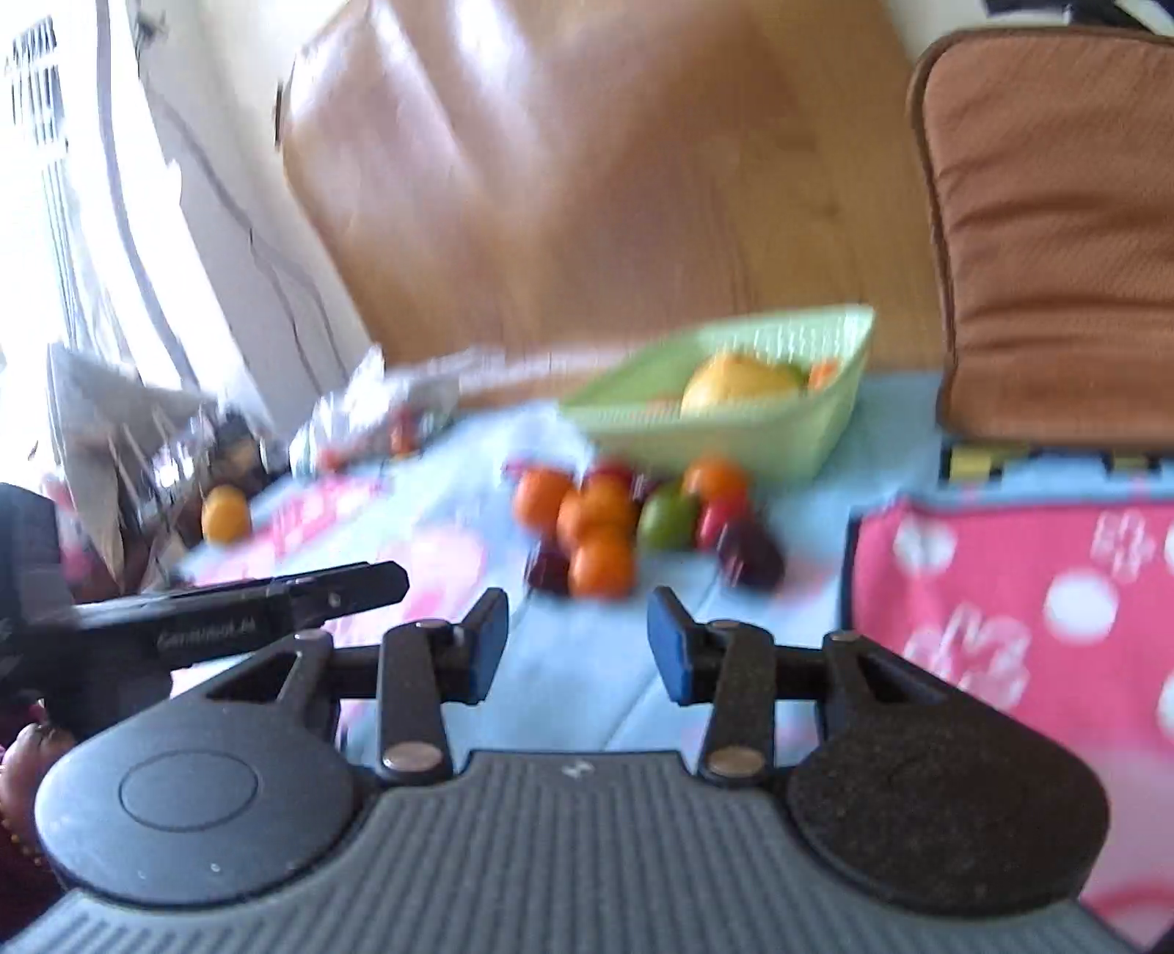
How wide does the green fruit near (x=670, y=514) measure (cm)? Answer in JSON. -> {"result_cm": 2.5}
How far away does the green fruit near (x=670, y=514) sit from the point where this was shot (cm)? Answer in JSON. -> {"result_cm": 23.3}
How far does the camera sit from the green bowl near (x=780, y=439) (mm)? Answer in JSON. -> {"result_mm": 230}
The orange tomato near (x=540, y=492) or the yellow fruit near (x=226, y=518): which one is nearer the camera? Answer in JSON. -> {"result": "orange tomato"}
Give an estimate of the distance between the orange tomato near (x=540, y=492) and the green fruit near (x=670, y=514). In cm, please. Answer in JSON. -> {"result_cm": 7.8}
